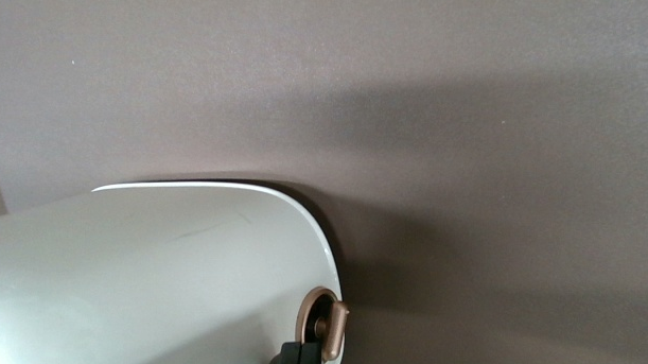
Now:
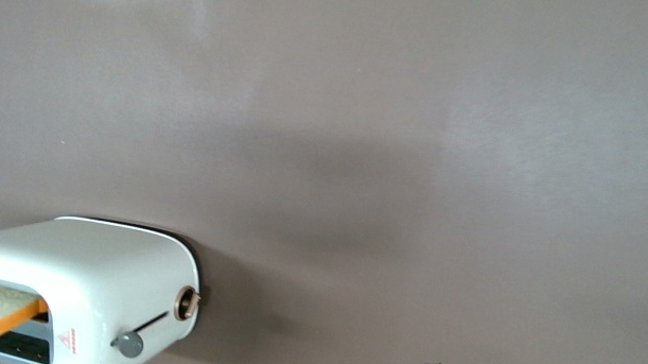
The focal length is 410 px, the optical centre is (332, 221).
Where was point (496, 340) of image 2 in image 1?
out of view
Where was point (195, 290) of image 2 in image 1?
[336, 294]
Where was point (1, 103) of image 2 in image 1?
out of view
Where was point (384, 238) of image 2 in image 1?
out of view
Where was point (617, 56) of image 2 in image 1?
out of view
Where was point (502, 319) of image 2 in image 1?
out of view
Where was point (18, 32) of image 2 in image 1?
out of view
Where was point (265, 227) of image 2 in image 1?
[479, 122]
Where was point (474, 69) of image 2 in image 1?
out of view
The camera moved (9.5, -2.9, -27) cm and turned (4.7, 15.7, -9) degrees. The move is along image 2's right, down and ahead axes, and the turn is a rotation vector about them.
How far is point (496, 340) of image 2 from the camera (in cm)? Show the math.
Match in image 1: out of view, so can't triangulate
Estimated depth ~ 42.3 cm
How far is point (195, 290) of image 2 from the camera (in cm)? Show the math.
Match in image 1: (336, 294)
Lens distortion: small
Without the rotation = (336, 294) rotated by (-4.7, -15.7, 9) degrees = (205, 324)
Parallax in y = 324 - 290 = 34 px
Pixels from centre = 324 - 221 = 103 px
Depth = (focal length * move down - pixels from centre * move ahead) / parallax = (410 * (-2.9) - 103 * (-27)) / 34 = (-1189 - (-2781)) / 34 = 1592 / 34 = 46.8 cm
